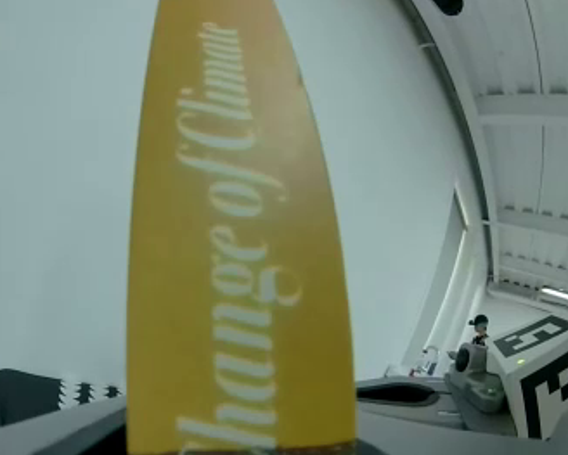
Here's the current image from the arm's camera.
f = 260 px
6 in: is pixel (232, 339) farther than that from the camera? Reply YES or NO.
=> NO
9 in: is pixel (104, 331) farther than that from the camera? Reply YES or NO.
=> YES
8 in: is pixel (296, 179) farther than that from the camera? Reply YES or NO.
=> NO
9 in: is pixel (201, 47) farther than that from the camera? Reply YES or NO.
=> NO
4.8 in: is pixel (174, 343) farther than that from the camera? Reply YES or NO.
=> NO
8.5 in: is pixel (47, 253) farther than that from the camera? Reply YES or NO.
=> YES
